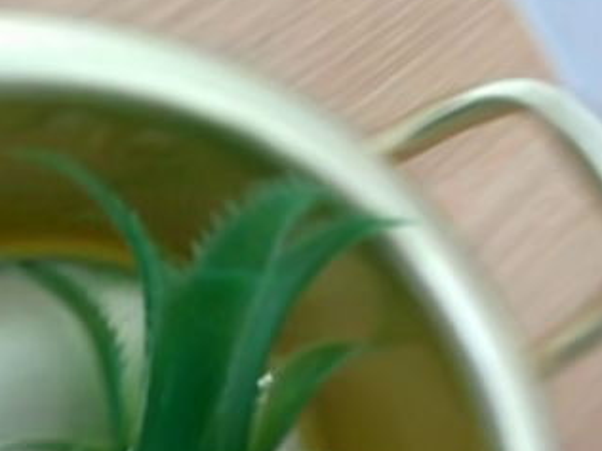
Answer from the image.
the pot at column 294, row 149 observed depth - 4.8 inches
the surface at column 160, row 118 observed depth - 4.7 inches
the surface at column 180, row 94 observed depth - 4.6 inches
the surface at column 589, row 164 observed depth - 9.8 inches
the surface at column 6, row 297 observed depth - 6.7 inches
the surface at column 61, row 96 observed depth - 4.5 inches
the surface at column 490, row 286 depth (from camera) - 8.7 inches
